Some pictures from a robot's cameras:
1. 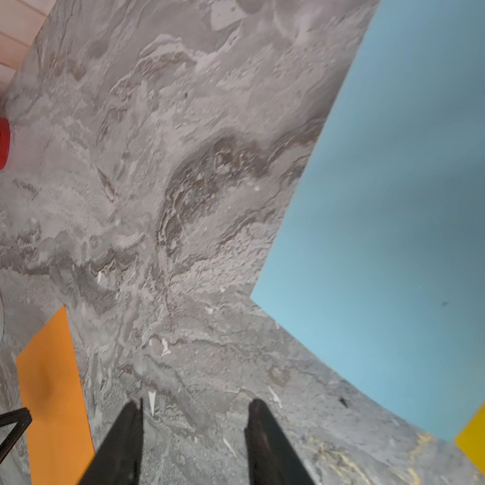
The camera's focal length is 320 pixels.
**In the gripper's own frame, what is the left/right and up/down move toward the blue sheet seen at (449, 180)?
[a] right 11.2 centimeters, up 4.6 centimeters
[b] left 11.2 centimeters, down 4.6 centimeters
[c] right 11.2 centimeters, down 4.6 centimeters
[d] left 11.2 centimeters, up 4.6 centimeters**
[a] right 11.2 centimeters, up 4.6 centimeters

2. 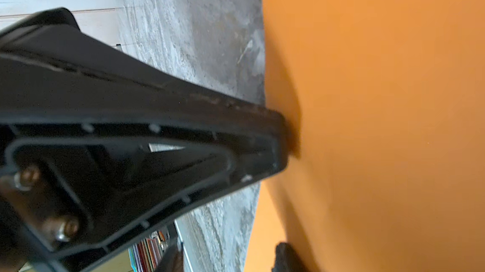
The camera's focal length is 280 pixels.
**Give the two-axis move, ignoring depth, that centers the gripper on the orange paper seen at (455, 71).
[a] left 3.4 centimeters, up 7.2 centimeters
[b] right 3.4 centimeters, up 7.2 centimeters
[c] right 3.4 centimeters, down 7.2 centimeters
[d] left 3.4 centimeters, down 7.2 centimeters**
[b] right 3.4 centimeters, up 7.2 centimeters

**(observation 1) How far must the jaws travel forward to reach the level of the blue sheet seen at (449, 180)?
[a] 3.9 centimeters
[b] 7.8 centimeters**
[b] 7.8 centimeters

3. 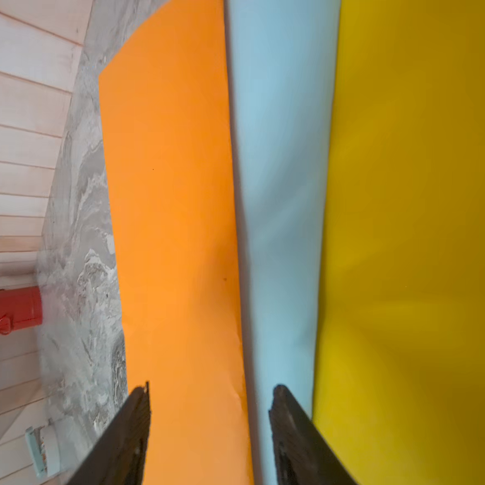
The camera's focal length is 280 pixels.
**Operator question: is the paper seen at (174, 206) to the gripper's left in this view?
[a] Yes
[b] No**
[a] Yes

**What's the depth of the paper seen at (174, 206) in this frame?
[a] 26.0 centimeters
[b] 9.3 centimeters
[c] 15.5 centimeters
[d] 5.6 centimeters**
[c] 15.5 centimeters

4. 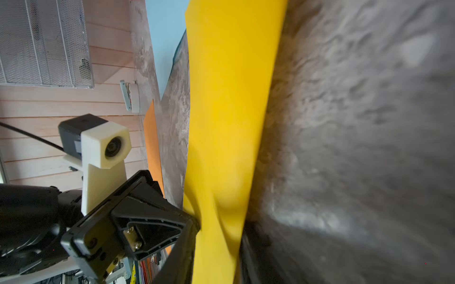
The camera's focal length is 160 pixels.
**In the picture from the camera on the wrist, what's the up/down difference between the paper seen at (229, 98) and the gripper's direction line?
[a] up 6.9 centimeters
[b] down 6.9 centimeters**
[a] up 6.9 centimeters

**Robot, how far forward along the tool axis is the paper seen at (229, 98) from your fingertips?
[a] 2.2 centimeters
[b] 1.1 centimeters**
[a] 2.2 centimeters

